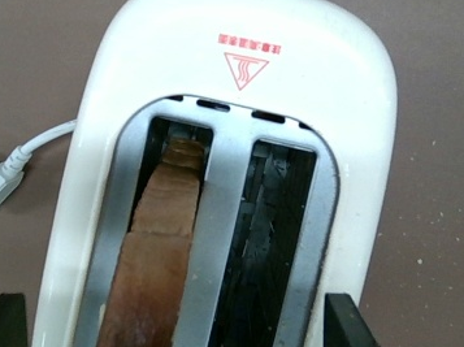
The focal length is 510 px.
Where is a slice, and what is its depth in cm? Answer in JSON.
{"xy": [159, 278], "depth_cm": 13.3}
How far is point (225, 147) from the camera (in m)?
0.199
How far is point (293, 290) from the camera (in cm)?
19.9
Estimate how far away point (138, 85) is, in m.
0.195
